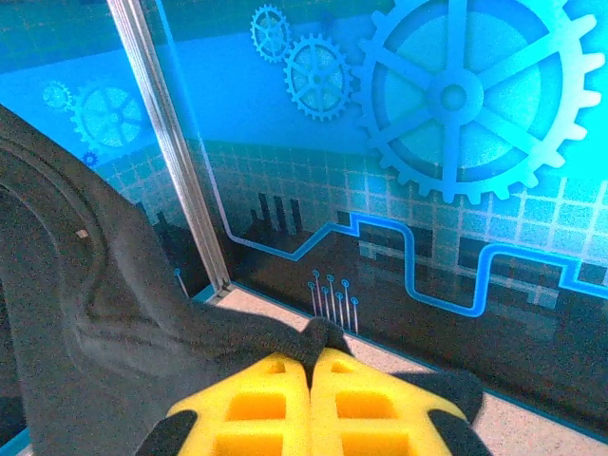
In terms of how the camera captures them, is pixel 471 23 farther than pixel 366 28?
No

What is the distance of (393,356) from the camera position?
73.0 centimetres

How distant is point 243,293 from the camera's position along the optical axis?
968 millimetres

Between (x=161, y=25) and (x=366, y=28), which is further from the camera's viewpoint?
(x=161, y=25)

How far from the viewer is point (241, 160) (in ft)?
2.467

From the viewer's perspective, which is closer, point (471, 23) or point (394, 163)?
point (471, 23)

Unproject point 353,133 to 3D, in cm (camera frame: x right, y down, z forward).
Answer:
(7.4, -15.0, 56.6)

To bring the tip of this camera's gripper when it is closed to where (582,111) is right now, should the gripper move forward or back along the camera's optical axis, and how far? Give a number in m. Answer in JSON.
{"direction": "forward", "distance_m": 0.291}

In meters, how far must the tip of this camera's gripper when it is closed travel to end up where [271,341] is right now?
0.013

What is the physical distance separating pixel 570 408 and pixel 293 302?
563 mm

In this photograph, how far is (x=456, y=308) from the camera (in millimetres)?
612

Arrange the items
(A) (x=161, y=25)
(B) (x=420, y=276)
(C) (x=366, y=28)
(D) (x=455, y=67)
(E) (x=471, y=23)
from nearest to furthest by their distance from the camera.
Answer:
1. (E) (x=471, y=23)
2. (D) (x=455, y=67)
3. (C) (x=366, y=28)
4. (B) (x=420, y=276)
5. (A) (x=161, y=25)

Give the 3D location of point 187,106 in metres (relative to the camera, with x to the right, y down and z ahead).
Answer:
(-0.245, -0.260, 0.771)

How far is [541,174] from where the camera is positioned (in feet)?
1.434

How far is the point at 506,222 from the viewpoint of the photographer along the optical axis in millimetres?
491

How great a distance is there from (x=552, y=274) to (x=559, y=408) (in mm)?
258

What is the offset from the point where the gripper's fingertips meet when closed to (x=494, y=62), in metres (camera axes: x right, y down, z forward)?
(0.209, -0.223, 0.316)

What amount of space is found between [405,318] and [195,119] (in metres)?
0.583

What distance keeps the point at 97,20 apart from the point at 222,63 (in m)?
0.254

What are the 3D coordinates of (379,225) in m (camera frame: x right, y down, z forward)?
(0.124, -0.010, 0.624)

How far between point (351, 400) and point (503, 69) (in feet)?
1.475

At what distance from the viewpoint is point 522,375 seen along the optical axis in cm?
59.9

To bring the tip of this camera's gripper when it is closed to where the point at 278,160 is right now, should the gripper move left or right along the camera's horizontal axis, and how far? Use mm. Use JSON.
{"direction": "left", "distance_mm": 51}

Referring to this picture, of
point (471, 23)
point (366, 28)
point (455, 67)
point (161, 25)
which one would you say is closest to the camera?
point (471, 23)

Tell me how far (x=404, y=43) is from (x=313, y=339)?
46.5 cm

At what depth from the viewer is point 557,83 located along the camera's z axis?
1.263 feet

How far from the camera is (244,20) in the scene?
1.901 feet
